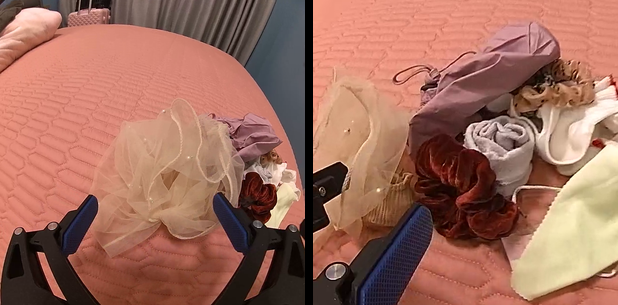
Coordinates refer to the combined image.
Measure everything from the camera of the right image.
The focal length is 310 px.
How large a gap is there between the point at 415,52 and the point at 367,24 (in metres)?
0.152

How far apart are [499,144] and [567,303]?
112mm

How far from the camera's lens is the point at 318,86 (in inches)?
14.70

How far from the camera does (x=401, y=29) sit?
39.5cm

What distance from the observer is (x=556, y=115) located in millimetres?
204

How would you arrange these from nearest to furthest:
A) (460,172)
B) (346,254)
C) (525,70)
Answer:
1. (460,172)
2. (525,70)
3. (346,254)

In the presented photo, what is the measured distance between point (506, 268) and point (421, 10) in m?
0.372

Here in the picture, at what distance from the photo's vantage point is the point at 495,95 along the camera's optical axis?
8.24 inches

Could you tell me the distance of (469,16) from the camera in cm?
37.0

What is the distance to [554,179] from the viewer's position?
0.215 m

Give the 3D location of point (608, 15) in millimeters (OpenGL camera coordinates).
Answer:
(165, 167, -314)

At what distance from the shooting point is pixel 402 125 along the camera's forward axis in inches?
8.72

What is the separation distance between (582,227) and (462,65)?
13.1 cm

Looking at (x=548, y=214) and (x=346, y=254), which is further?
(x=346, y=254)

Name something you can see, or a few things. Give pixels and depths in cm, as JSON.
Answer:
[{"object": "yellow cloth", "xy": [596, 225], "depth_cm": 17.8}]

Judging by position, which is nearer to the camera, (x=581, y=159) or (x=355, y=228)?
(x=581, y=159)

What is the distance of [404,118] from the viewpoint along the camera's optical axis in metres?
0.227

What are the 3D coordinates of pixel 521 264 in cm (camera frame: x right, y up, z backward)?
(3.2, -7.1, -18.2)
